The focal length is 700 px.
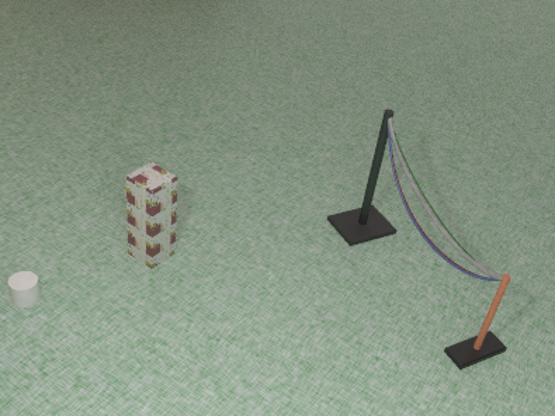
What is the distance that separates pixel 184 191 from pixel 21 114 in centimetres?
52.6

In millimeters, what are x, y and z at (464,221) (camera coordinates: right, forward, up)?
(460, 1707, -33)

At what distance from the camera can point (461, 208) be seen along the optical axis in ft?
5.737

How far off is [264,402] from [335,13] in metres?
1.828

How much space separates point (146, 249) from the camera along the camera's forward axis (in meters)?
1.428

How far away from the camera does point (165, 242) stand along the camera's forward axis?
4.738 feet

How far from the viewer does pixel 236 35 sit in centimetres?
240.3

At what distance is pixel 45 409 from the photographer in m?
1.159

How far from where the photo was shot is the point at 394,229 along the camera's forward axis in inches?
63.93

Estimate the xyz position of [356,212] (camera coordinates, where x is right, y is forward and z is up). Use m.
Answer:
(0.187, 1.658, -0.012)

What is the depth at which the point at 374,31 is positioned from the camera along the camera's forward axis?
2.578m

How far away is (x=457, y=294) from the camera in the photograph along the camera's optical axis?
149.4 cm

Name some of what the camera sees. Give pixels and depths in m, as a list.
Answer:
- box (151, 214): 1.365 m
- cylinder (24, 288): 1.304 m

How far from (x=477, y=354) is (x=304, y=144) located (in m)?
0.790
